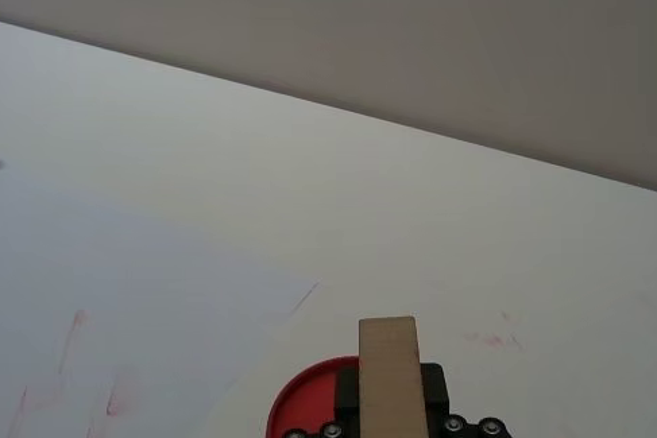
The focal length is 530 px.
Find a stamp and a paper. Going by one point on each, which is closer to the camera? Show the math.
Stamp: at (390, 396), depth ≈ 14.6 cm
Paper: at (95, 328), depth ≈ 21.4 cm
Depths: 14.6 < 21.4
Closer to the camera: stamp
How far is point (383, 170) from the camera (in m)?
0.34
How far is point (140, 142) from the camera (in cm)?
33.6
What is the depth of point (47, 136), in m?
0.33
